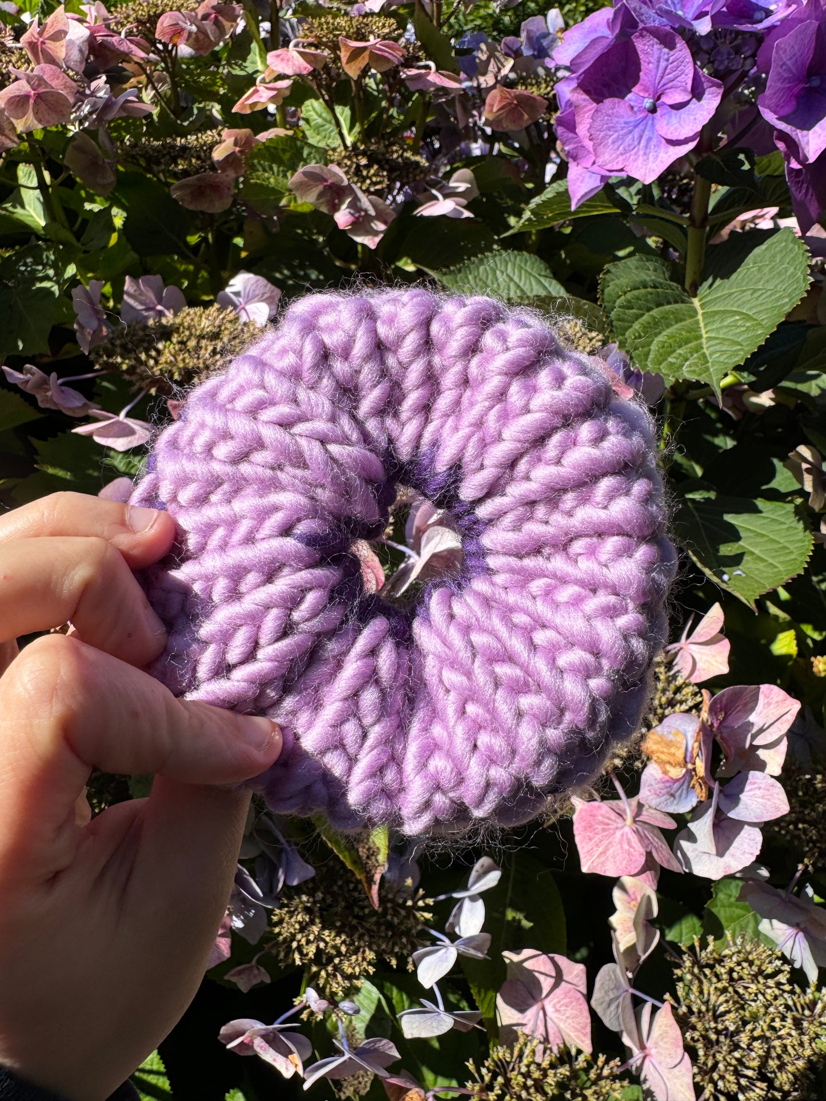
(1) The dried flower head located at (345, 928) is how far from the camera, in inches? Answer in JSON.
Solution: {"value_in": 15.0}
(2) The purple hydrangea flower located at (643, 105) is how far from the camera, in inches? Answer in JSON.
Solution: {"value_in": 14.5}
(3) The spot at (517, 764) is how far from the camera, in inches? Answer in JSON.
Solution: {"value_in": 11.5}
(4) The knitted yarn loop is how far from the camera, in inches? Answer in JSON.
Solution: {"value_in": 11.8}
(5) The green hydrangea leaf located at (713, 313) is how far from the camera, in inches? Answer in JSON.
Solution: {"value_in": 15.4}
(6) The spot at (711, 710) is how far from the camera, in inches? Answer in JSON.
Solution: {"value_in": 15.0}
